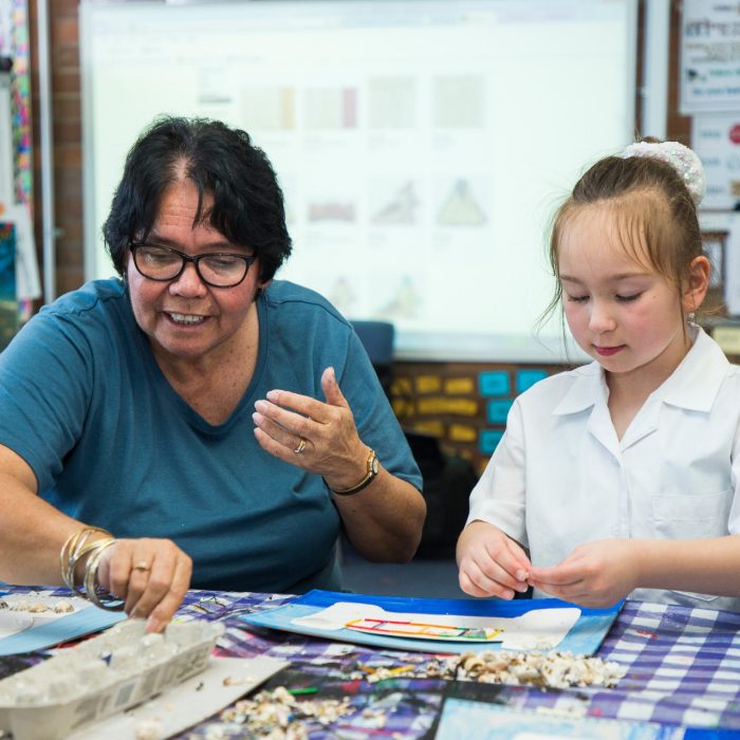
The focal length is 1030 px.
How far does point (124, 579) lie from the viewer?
104 cm

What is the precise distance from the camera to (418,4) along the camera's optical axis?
3.36 meters

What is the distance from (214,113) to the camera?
359cm

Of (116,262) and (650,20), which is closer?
(116,262)

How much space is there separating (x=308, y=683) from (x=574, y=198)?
2.42 feet

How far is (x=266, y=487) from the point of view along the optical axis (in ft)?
4.90

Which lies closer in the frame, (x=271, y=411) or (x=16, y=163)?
(x=271, y=411)

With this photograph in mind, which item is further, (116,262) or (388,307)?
(388,307)

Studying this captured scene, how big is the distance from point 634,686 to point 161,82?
311 cm

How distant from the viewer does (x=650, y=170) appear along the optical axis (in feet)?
4.45

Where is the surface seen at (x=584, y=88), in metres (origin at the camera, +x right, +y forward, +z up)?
(0.68, 3.29, 0.90)

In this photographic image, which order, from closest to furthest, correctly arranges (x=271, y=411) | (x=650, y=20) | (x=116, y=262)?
(x=271, y=411)
(x=116, y=262)
(x=650, y=20)

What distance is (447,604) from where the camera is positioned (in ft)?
4.00

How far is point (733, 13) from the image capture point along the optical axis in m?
3.23

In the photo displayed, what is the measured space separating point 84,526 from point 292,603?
26cm

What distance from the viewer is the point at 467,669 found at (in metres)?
0.99

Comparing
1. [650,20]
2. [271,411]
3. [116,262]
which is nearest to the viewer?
[271,411]

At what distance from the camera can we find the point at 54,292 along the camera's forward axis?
376 cm

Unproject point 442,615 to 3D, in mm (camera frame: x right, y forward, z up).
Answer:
(83, 1183, -281)

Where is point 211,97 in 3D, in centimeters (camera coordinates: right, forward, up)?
(-55, 358, 94)

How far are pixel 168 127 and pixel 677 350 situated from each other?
2.55 feet

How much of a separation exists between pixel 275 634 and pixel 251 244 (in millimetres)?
581

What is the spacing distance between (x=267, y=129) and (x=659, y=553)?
2716 millimetres
